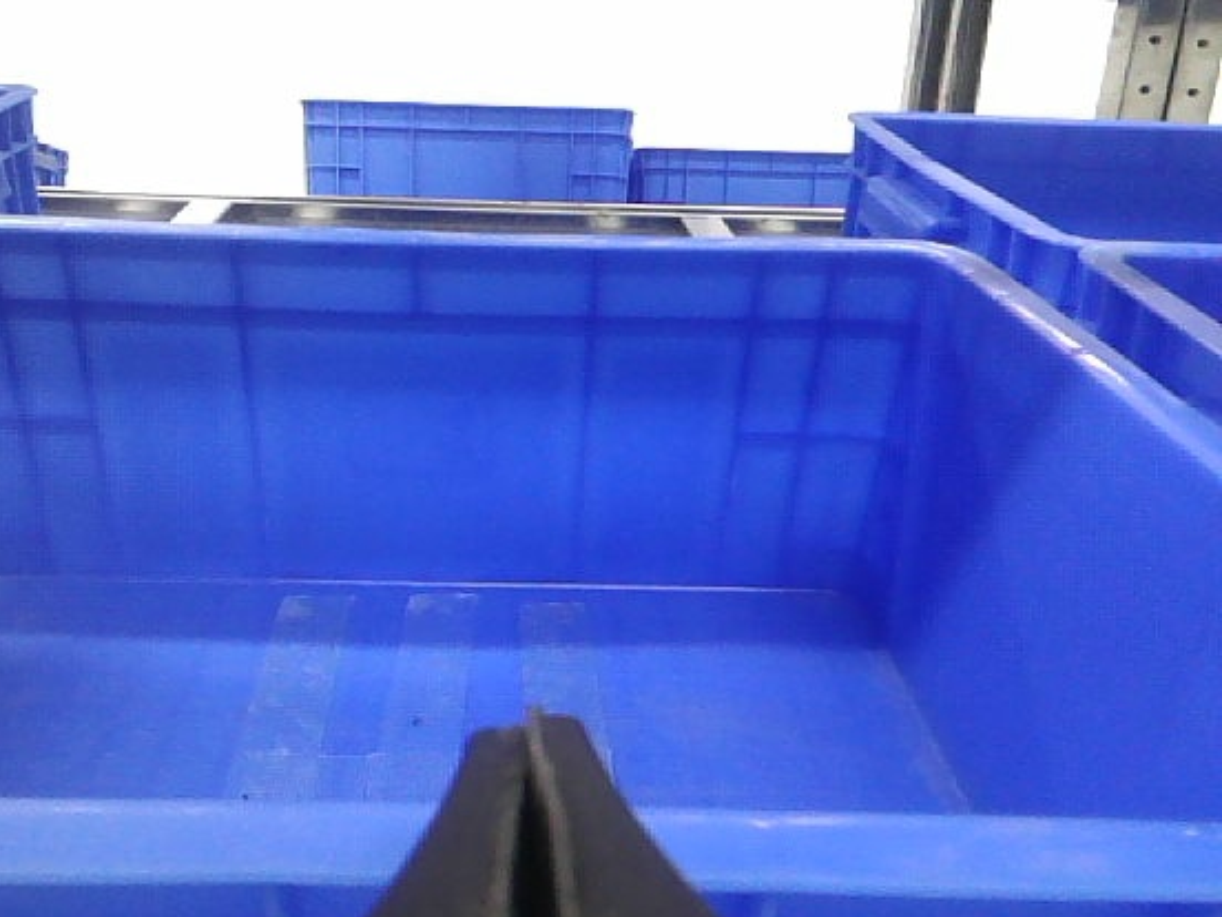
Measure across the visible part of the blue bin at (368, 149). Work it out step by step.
True size: about 31.0 cm
Edge pixels: (307, 146), (630, 157)
Size in pixels = sqrt((630 - 307)^2 + (157 - 146)^2) = 323 px
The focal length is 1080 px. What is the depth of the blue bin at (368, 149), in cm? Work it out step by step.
Distance from the camera = focal length * true size / size in pixels = 1080 * 31.0 / 323 = 103.7 cm
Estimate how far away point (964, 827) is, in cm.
16.5
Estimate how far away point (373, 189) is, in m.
1.057
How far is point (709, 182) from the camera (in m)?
1.163
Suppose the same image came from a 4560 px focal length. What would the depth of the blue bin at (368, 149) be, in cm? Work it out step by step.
Distance from the camera = focal length * true size / size in pixels = 4560 * 31.0 / 323 = 437.6 cm
